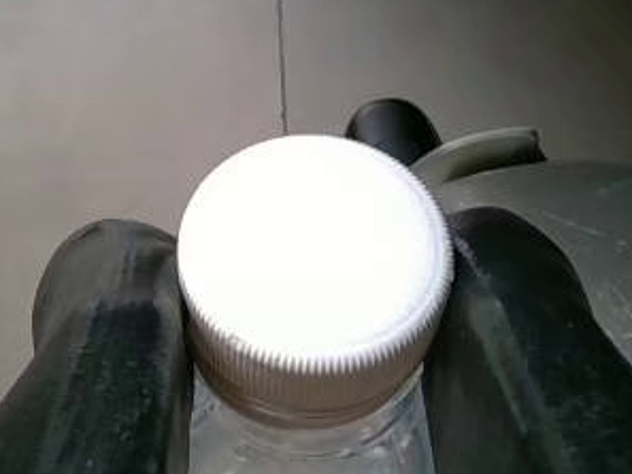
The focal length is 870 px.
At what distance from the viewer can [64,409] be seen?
0.206 feet

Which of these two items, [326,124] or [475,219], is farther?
[326,124]

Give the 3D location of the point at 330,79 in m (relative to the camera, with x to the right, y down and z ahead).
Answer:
(0.010, -0.114, 0.625)

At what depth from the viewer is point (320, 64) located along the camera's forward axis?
0.62 metres

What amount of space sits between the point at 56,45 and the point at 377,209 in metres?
0.60

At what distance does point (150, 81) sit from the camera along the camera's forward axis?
637mm

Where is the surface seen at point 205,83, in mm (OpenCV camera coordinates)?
(-82, -114, 633)

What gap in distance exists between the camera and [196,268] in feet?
0.28

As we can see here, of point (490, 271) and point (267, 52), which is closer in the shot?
point (490, 271)

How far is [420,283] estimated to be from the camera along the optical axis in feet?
0.28

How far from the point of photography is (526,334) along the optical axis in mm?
74

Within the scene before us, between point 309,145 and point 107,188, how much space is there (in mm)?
583

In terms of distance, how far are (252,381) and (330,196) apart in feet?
0.07

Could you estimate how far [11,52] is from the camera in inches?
25.29

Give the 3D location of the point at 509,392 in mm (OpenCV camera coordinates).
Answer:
(15, 12, 70)

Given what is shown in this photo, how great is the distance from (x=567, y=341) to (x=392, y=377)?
19 mm

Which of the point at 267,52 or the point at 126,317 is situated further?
the point at 267,52

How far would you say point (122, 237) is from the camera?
0.301 ft

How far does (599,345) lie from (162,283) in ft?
0.13

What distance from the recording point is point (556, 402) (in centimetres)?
6.6
